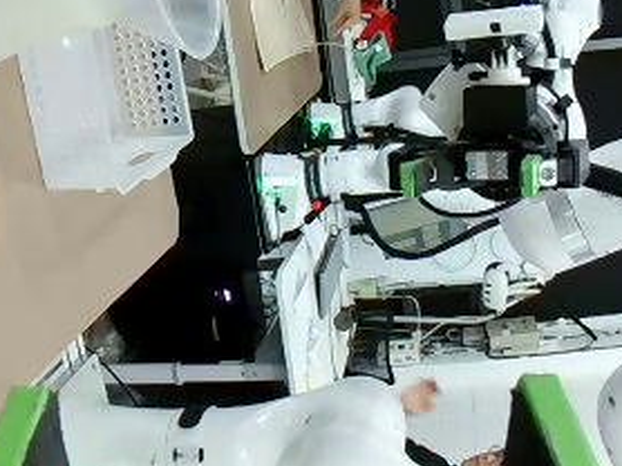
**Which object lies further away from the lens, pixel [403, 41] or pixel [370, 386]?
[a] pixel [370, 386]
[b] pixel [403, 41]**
[b] pixel [403, 41]

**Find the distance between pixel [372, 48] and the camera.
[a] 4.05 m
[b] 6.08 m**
[a] 4.05 m

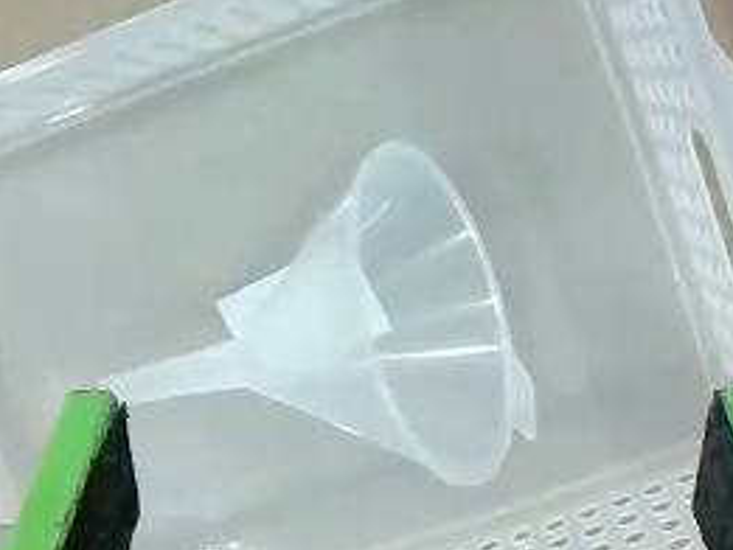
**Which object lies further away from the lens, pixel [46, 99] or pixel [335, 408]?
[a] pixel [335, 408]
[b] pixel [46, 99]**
[a] pixel [335, 408]

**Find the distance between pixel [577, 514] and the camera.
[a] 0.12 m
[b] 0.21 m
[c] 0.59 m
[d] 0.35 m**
[d] 0.35 m

